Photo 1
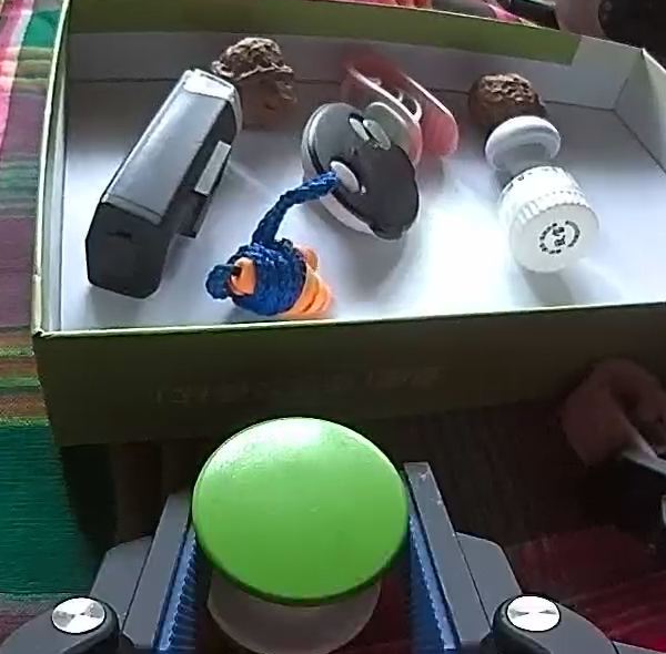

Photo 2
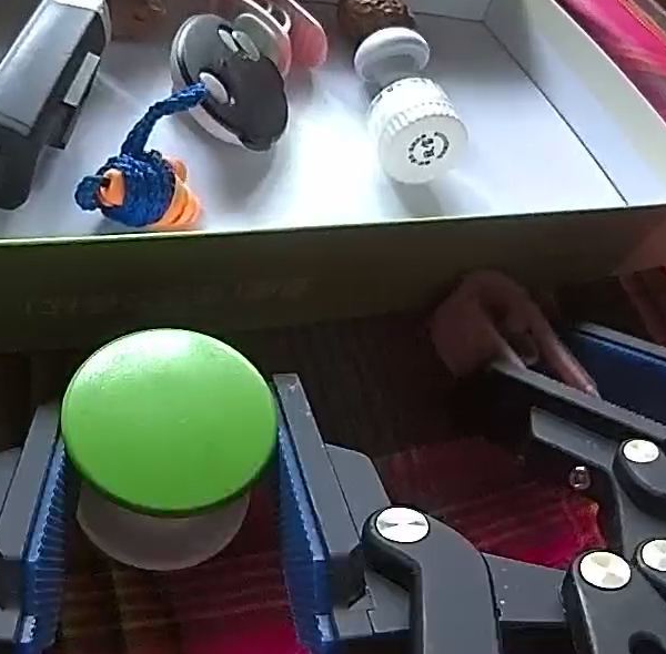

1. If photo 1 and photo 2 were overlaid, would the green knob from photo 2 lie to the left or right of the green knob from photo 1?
Left.
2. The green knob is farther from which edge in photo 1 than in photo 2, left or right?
Left.
